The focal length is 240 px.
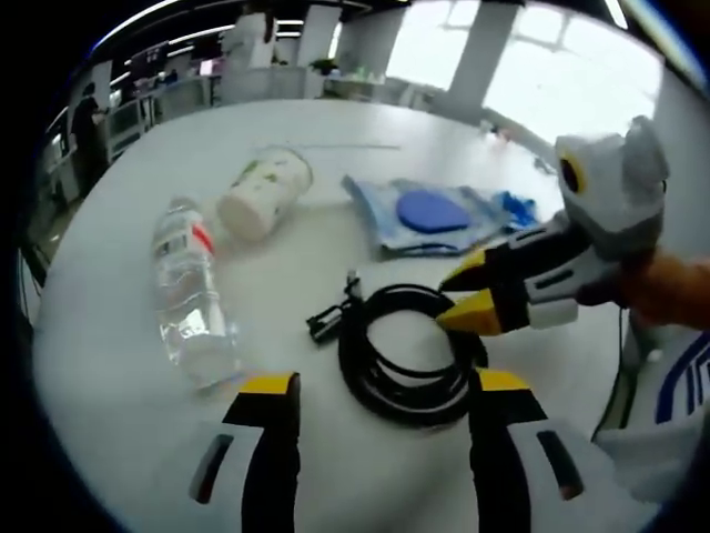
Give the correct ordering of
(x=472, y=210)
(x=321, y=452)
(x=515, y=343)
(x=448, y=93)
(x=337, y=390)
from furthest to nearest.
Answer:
(x=448, y=93) → (x=472, y=210) → (x=515, y=343) → (x=337, y=390) → (x=321, y=452)

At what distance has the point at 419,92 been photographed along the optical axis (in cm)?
218.9

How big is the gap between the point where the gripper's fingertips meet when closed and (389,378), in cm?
2.4

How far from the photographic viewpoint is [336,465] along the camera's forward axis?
4.05 inches

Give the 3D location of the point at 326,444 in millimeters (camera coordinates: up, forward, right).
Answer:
(-101, 110, -30)

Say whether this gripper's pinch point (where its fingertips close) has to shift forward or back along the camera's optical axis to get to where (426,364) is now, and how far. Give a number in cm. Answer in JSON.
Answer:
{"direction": "forward", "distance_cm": 3.6}

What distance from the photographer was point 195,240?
0.12 metres

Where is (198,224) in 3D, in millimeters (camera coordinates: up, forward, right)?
(35, 129, -127)

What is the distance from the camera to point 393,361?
0.514 feet

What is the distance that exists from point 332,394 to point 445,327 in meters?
0.10

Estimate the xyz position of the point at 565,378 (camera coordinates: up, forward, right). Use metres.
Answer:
(-0.109, 0.172, 0.197)

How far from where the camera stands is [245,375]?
0.408 ft

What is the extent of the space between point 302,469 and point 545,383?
21.4cm

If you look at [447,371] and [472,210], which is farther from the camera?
[472,210]

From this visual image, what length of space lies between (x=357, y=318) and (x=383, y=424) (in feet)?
0.24

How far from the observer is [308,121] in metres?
0.48

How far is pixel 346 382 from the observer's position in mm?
136

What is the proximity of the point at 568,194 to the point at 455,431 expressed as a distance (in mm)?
175

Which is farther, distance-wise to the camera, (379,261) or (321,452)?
(379,261)

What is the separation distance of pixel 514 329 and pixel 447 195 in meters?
0.24

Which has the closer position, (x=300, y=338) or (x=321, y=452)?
(x=321, y=452)

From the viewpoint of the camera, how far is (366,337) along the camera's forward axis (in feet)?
0.49

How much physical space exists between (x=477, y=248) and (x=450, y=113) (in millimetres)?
3063

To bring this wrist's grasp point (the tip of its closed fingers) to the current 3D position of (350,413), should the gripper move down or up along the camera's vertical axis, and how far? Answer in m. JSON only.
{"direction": "down", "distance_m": 0.036}

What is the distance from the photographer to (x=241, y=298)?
0.16m

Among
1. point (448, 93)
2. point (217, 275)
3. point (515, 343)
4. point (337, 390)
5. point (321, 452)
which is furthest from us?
point (448, 93)

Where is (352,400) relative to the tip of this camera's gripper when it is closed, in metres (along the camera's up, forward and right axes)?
(-0.029, 0.009, -0.014)
